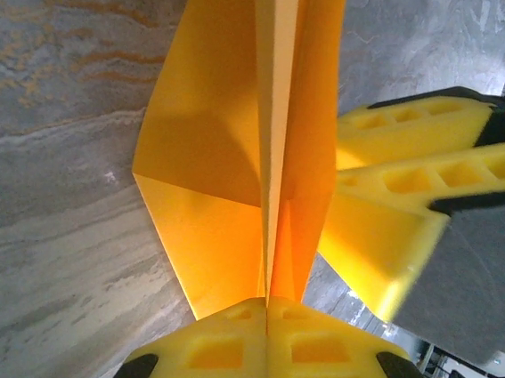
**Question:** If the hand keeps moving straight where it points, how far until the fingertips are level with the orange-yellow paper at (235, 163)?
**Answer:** In the pointing direction, the distance still to close between the jaws and the orange-yellow paper at (235, 163) is 1.1 centimeters.

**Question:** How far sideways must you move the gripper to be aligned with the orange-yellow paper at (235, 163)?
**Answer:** Measured left/right from the fingertips, the orange-yellow paper at (235, 163) sits 0.7 centimeters to the left.

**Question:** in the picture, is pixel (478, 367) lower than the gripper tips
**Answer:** Yes.

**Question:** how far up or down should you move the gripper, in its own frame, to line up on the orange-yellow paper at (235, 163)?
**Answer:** In the wrist view, the vertical jog that puts the tool tip in line with the orange-yellow paper at (235, 163) is 3.9 centimeters up.

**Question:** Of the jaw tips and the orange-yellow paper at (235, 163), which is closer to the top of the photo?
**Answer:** The orange-yellow paper at (235, 163) is nearer the top of the photo than the jaw tips.

